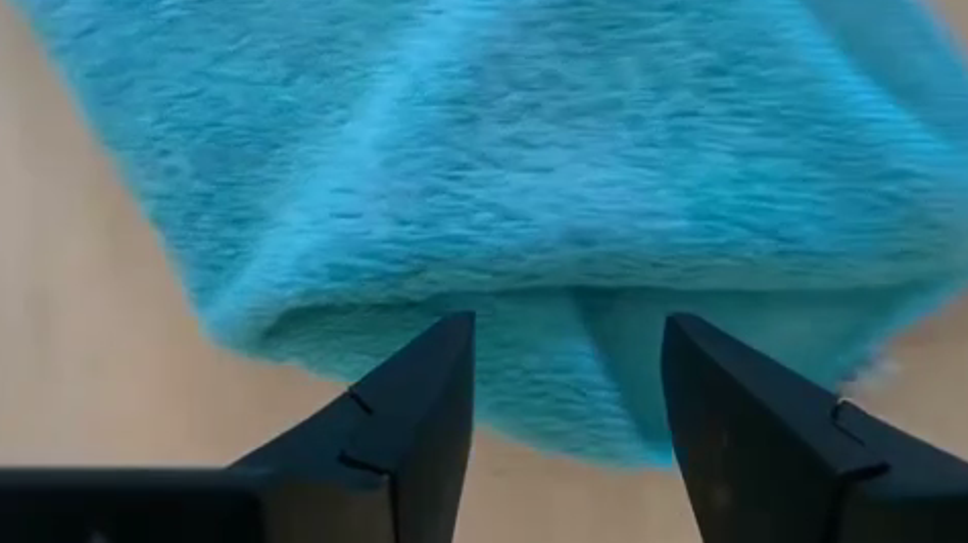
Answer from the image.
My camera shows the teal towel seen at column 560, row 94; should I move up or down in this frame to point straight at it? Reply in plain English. Move the hand up.
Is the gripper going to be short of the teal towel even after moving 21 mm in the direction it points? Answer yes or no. Yes.
